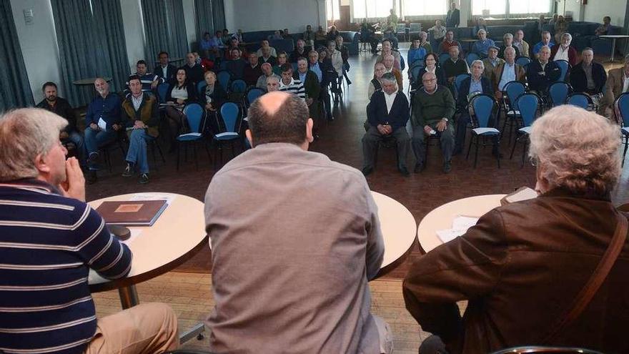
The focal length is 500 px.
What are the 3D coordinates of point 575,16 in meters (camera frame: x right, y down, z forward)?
(9.89, -6.10, 18.84)

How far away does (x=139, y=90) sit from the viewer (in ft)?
20.6

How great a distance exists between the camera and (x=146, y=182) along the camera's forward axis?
571 centimetres

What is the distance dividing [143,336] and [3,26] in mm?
7791

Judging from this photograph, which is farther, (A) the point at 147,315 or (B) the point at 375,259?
(A) the point at 147,315

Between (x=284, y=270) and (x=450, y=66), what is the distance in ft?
24.6

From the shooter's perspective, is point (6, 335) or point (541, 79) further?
point (541, 79)

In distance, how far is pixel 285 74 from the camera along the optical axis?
7.04 meters

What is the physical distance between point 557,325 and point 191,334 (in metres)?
1.97

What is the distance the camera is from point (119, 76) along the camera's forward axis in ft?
35.5

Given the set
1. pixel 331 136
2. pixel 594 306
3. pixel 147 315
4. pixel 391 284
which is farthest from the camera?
pixel 331 136

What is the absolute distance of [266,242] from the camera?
134 centimetres

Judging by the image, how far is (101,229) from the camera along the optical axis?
5.44ft

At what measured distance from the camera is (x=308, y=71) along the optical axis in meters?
7.73

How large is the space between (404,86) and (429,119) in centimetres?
559

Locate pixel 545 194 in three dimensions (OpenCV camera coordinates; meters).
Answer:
(0.62, 0.05, 1.32)

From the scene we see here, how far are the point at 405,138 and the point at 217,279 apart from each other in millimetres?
4385

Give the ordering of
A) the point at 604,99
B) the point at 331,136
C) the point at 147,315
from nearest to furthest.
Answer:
the point at 147,315 → the point at 604,99 → the point at 331,136

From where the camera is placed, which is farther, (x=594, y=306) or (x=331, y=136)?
(x=331, y=136)

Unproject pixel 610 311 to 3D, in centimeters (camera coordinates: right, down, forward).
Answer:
(76, 34, 127)

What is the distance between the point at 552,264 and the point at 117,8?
11.3 metres

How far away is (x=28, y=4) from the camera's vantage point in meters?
8.45

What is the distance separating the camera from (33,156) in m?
1.68
